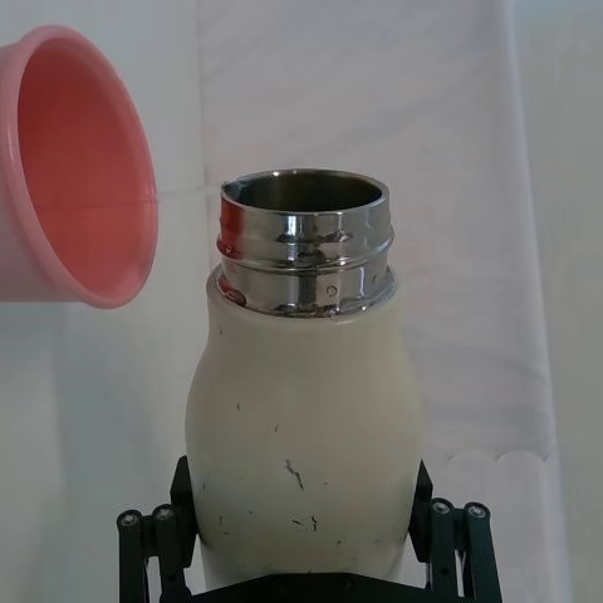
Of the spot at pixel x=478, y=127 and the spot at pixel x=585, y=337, the spot at pixel x=585, y=337 is higher.
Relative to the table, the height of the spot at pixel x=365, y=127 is 0.157 meters.
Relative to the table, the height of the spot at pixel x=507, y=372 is 0.257 meters.
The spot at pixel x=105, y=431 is 0.000 meters above the table.
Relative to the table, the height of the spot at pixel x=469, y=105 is 0.245 meters.
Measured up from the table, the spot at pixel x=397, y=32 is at 0.191 meters.
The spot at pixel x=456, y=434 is 0.213 meters above the table.
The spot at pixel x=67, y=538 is 0.000 meters above the table.
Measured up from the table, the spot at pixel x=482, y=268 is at 0.244 meters.
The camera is 0.144 meters above the table.
